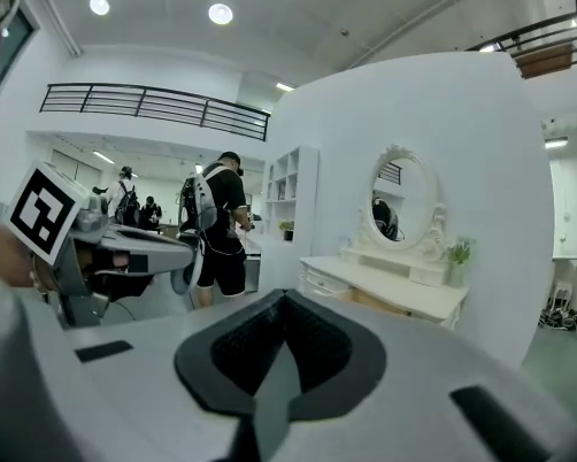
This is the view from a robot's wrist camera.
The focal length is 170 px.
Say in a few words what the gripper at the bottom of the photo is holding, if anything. nothing
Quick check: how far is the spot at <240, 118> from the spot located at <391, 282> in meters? 4.26 metres
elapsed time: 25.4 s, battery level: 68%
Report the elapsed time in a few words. 25.4 s
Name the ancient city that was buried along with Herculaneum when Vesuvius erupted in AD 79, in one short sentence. The city was Pompeii.
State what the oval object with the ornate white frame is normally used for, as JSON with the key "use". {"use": "seeing one's reflection"}
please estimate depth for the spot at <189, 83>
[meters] 2.79 metres
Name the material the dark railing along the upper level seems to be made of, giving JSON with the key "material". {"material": "metal"}
